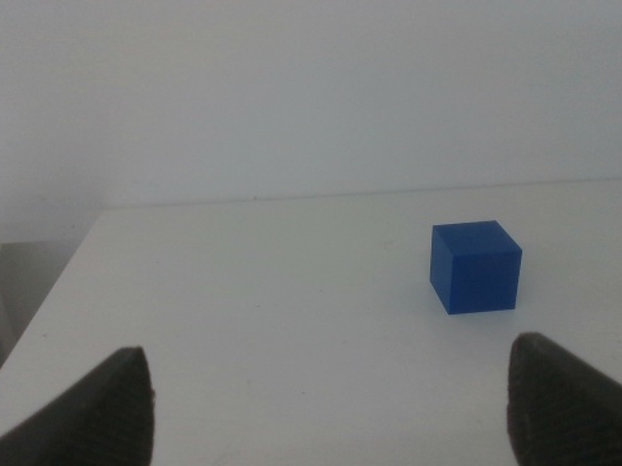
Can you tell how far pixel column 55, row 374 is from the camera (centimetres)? 39.8
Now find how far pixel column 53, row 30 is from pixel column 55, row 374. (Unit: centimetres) 32.7
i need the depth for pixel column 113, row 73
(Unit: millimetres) 568
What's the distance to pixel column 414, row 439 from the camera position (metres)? 0.335
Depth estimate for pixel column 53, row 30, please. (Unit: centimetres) 54.8
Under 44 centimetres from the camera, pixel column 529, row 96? no
